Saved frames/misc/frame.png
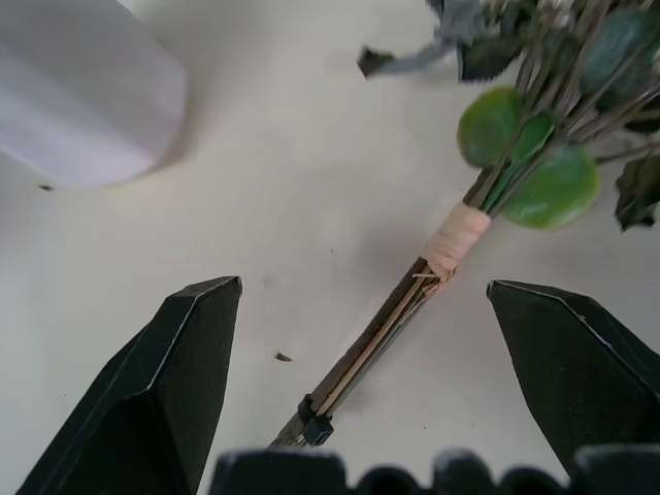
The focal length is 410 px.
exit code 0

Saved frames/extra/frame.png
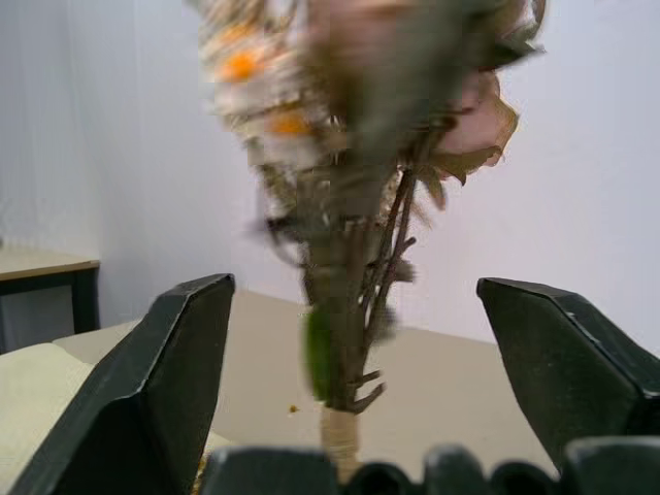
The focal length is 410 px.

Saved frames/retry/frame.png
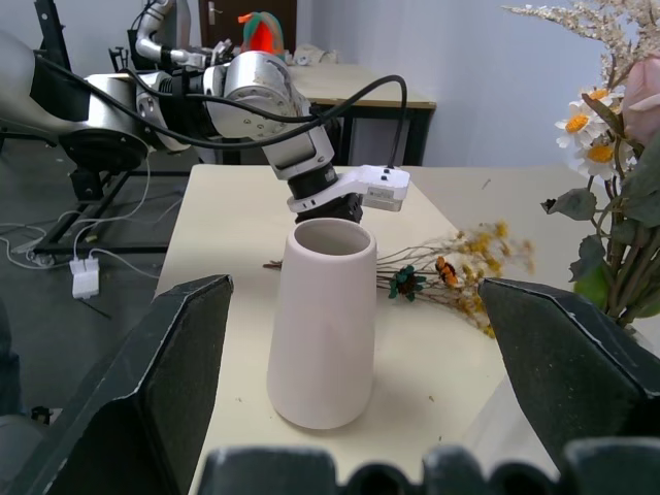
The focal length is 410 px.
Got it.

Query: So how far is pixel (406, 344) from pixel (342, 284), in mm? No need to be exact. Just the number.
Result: 164
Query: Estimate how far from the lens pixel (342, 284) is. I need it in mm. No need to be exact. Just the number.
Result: 249
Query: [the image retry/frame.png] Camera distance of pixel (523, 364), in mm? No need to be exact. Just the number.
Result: 84
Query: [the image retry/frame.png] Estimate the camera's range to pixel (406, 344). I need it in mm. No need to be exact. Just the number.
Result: 383
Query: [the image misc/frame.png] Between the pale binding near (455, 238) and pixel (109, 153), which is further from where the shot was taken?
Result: pixel (109, 153)
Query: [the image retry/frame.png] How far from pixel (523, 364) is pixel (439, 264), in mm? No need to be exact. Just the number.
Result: 383
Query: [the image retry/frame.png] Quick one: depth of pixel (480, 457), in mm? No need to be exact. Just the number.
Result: 226
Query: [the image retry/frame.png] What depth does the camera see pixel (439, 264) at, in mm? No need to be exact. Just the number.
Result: 457
